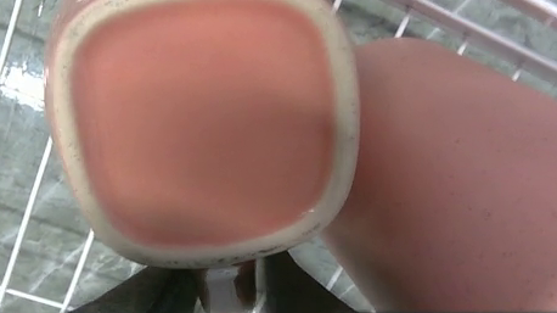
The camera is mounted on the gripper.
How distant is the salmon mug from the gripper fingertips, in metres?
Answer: That's about 0.073 meters.
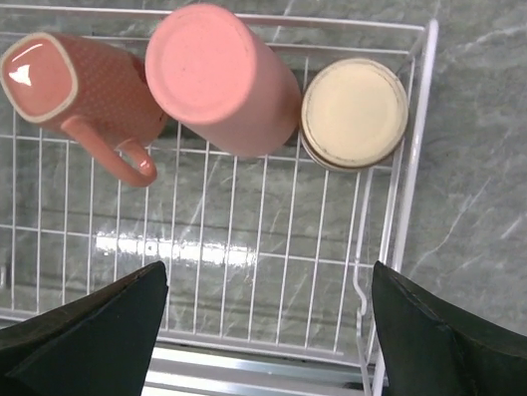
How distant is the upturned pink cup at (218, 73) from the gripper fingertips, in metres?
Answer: That's about 0.110 meters.
